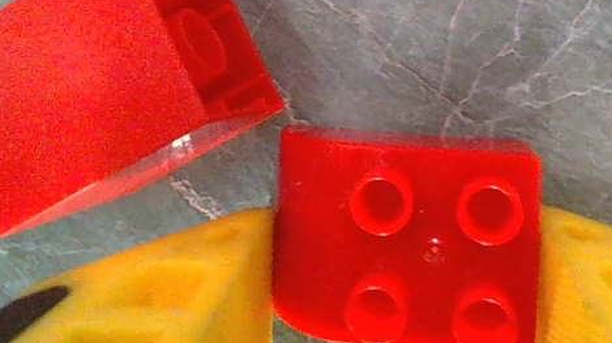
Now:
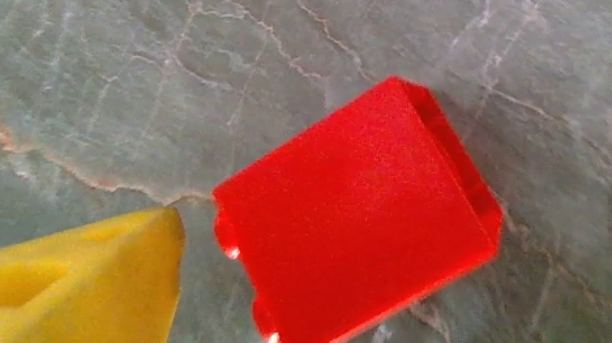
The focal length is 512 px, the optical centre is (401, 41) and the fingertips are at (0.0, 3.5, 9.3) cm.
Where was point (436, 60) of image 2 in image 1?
out of view
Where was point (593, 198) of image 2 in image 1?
[373, 93]
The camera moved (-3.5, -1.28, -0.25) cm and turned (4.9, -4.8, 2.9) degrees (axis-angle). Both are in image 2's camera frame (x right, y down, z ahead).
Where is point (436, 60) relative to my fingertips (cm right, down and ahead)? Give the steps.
Match in image 1: out of view, so can't triangulate
Depth by eye: about 11.4 cm
Right of the camera = (x - centre x) * depth / focal length = (436 - 401) * 11.4 / 512 = 0.8 cm
Down from the camera = (y - centre y) * depth / focal length = (60 - 41) * 11.4 / 512 = 0.4 cm
Offset = (right, down, depth) - fingertips = (0.8, 0.4, 11.4) - (0.0, 3.5, 9.3) = (0.8, -3.1, 2.1) cm
Between the fingers? no
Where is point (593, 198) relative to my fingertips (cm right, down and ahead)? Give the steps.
Match in image 1: (373, 93)
Lens distortion: small
Corrected for the turn = (373, 93) rotated by (-4.9, 4.8, -2.9) degrees = (420, 138)
Disparity in x = 420 - 593 = -173 px
Pixels from centre = 420 - 401 = 19 px
Depth = (focal length * move right - pixels from centre * move ahead) / disparity = (512 * (-3.5) - 19 * (-0.25)) / (-173) = (-1792 - (-4.75)) / (-173) = -1787.25 / (-173) = 10.3 cm
Right of the camera = (x - centre x) * depth / focal length = (593 - 401) * 10.3 / 512 = 3.9 cm
Down from the camera = (y - centre y) * depth / focal length = (198 - 41) * 10.3 / 512 = 3.2 cm
Offset = (right, down, depth) - fingertips = (3.9, 3.2, 10.3) - (0.0, 3.5, 9.3) = (3.9, -0.3, 1.0) cm
Between the fingers? maybe
